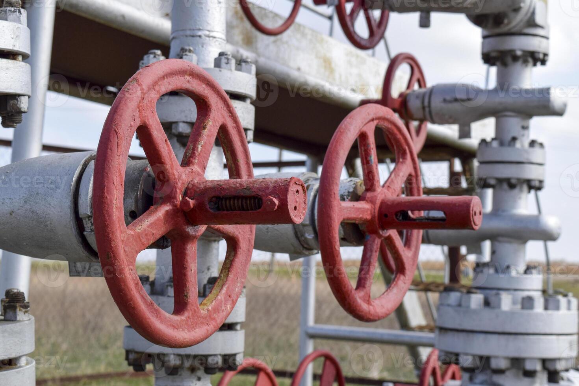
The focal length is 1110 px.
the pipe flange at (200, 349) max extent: 0.6 feet
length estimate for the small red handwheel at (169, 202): 1.1 feet
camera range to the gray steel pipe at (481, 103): 7.2 feet
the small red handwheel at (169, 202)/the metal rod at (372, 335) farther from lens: The metal rod
